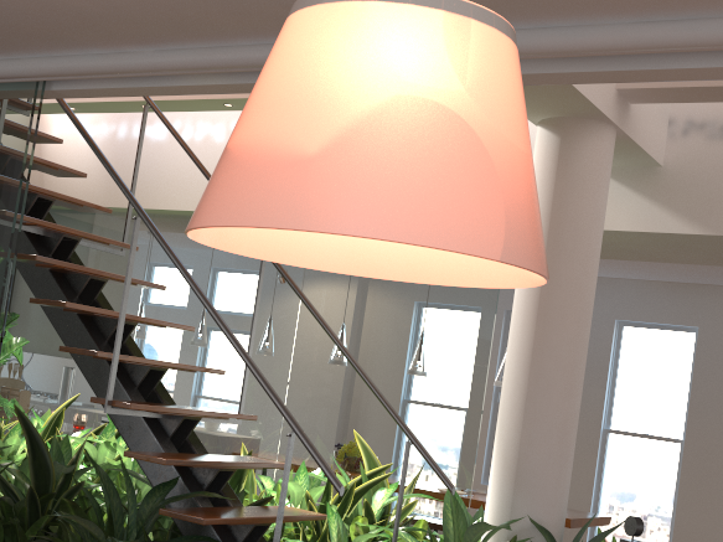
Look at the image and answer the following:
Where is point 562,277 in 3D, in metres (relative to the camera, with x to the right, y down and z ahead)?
(0.81, 0.03, 4.46)

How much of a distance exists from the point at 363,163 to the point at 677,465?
365 inches

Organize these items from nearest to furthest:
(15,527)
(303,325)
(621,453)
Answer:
(15,527) < (303,325) < (621,453)

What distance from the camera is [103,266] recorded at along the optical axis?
705 centimetres

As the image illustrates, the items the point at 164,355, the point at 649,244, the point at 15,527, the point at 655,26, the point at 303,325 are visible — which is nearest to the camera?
the point at 655,26

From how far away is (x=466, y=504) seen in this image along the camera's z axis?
18.1 feet

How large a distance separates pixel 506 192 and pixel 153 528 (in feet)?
11.6

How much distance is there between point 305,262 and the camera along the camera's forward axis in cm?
125

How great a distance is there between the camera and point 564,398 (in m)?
4.42

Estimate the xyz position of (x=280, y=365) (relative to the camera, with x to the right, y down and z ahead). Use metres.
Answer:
(-0.46, 0.54, 6.23)

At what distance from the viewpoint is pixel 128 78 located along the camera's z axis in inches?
151

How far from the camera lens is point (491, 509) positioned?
4452 millimetres

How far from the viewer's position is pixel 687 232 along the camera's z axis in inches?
199

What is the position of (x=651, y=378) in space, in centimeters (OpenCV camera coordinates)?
(259, 97, 989)

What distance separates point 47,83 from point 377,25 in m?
3.31

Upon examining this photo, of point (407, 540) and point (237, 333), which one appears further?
point (237, 333)

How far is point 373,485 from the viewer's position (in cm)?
497

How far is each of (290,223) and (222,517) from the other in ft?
9.61

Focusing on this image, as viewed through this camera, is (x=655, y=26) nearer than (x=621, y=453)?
Yes

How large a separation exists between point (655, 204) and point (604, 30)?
8.18 feet

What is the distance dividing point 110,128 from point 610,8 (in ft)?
15.9

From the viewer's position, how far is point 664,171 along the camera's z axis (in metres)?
5.15
